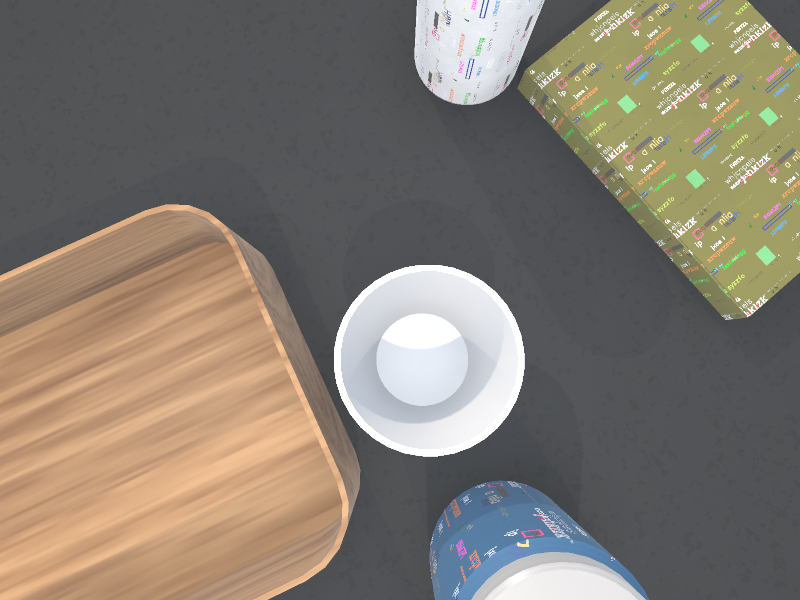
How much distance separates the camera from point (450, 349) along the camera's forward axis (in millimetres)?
341

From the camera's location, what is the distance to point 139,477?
333 millimetres

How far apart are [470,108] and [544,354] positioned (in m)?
0.162

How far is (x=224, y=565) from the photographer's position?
32.8 centimetres

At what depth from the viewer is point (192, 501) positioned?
0.332 meters

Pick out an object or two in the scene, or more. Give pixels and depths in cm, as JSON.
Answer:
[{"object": "cup", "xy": [429, 360], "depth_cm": 34.0}]

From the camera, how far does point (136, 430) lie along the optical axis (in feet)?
1.104

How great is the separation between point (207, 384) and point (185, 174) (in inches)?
5.20

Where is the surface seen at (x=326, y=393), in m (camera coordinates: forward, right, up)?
(0.332, -0.043, -0.055)

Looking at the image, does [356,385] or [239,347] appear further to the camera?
[239,347]

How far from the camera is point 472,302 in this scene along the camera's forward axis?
28.7 cm

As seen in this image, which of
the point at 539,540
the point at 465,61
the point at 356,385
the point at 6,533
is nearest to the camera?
the point at 539,540

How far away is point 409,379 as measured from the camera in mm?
339

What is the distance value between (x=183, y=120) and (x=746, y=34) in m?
0.350

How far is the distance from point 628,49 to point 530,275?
0.147 meters

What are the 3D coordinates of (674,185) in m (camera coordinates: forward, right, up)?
(0.332, 0.161, 0.067)

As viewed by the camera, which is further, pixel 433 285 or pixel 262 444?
pixel 262 444

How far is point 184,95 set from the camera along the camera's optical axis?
0.362 m
